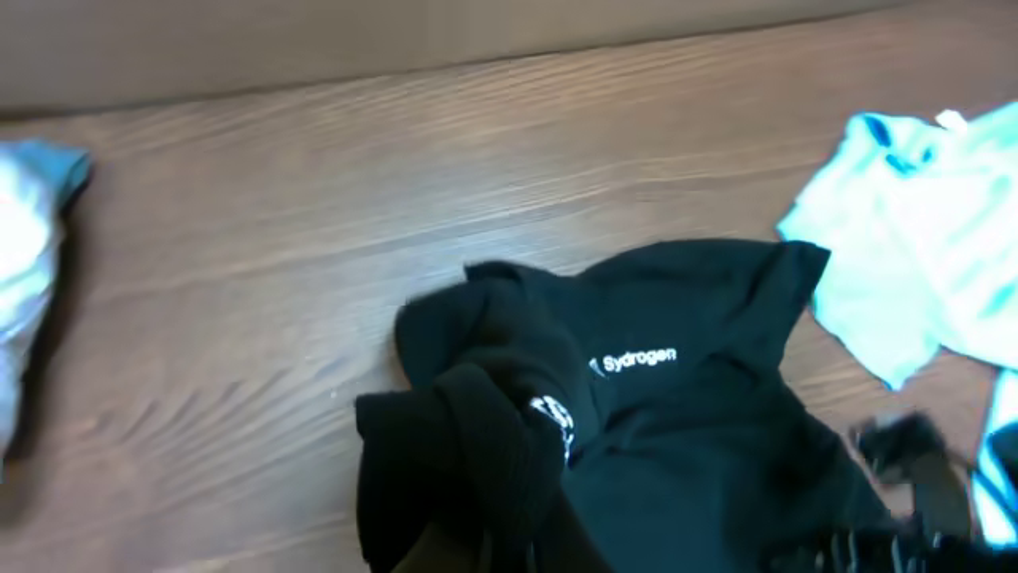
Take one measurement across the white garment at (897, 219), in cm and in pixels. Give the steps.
Physical size ≈ 30.1 cm
Edge pixels: (897, 118), (897, 389)
Apparent size = 389 - 118 = 271 px
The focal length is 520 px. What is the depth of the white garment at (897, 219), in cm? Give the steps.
Depth = focal length × physical size / apparent size = 520 × 30.1 / 271 = 57.8 cm
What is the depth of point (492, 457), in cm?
8.1
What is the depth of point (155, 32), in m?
0.369
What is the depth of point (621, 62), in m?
0.544
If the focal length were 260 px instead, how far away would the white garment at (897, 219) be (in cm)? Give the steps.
Depth = focal length × physical size / apparent size = 260 × 30.1 / 271 = 28.9 cm
